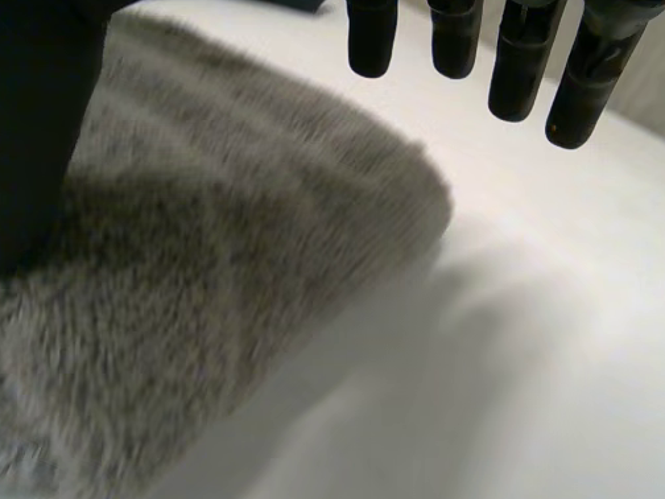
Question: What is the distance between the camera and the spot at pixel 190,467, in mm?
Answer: 134 mm.

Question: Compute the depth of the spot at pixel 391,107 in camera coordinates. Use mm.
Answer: 373 mm.

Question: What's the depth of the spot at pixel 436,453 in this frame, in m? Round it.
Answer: 0.15 m.

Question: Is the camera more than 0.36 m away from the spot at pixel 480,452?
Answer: No.

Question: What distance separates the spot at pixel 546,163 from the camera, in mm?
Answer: 371 mm.

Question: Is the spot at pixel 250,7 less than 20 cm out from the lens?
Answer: No.

